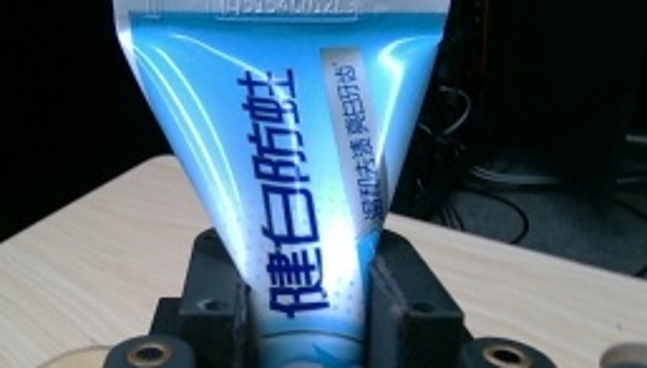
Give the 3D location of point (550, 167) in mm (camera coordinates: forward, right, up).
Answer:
(1744, 663, 44)

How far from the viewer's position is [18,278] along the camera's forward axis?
1.554 feet

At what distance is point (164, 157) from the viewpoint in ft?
2.19

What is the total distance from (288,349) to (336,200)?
0.02 m

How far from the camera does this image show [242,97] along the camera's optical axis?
85mm

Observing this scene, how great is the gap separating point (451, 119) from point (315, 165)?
1611 mm

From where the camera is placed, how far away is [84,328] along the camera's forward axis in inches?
15.98

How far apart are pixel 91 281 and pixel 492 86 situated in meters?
1.59

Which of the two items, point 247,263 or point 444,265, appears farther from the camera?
point 444,265

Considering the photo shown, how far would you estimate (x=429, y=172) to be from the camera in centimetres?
160.4

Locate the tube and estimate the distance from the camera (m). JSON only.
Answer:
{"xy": [303, 162], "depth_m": 0.085}

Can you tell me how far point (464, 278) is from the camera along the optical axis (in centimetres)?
41.8

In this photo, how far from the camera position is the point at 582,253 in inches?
57.18

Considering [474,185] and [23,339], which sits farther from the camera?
[474,185]

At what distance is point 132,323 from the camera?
40.7cm

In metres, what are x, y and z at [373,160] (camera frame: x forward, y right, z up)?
(0.088, 0.008, 0.004)

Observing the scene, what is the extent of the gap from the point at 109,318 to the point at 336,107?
0.39 metres
